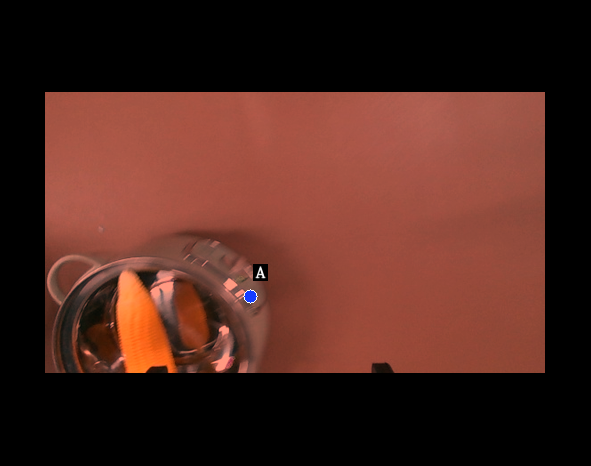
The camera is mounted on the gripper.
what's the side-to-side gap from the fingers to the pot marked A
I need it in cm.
4.0 centimetres left
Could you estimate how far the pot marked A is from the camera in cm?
41.6 centimetres
